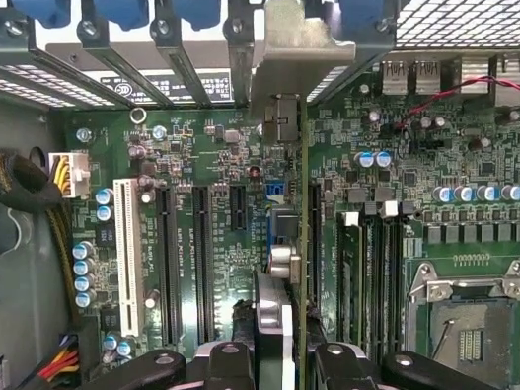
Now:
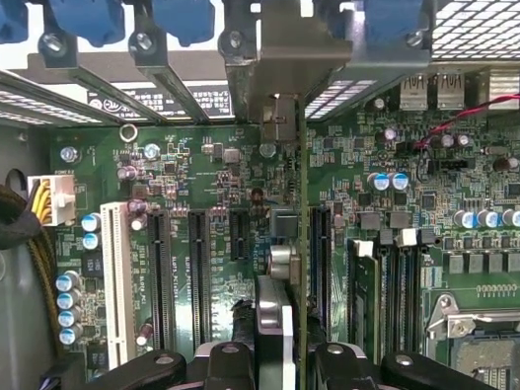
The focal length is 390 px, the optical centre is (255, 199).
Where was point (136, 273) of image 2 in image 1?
[145, 244]
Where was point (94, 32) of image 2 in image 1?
[124, 18]
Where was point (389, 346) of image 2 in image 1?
[374, 309]
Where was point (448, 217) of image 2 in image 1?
[427, 193]
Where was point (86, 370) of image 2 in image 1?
[99, 332]
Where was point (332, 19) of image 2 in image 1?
[316, 9]
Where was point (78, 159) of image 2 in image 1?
[92, 139]
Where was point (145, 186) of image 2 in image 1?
[153, 163]
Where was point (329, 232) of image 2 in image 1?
[319, 205]
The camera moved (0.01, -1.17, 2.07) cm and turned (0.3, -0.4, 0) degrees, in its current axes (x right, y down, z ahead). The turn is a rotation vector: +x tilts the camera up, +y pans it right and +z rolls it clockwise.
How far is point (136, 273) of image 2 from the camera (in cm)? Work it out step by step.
In image 1: (145, 244)
Lens distortion: small
Without the rotation = (145, 244) rotated by (-0.3, 0.4, 0) degrees = (148, 246)
Disparity in y = 246 - 273 = -27 px
Pixels from centre = 246 - 199 = 47 px
Depth = (focal length * move down - pixels from centre * move ahead) / disparity = (390 * (-1.17) - 47 * 2.07) / (-27) = (-456.3 - 97.29) / (-27) = -553.59 / (-27) = 20.5 cm
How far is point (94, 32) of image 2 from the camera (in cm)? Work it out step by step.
In image 1: (124, 18)
Lens distortion: small
Without the rotation = (124, 18) rotated by (-0.3, 0.4, 0) degrees = (127, 21)
Disparity in x = 127 - 94 = 33 px
Pixels from centre = 127 - 255 = -128 px
Depth = (focal length * move right - pixels from centre * move ahead) / disparity = (390 * 0.01 - (-128) * 2.07) / 33 = (3.9 - (-264.96)) / 33 = 268.86 / 33 = 8.1 cm
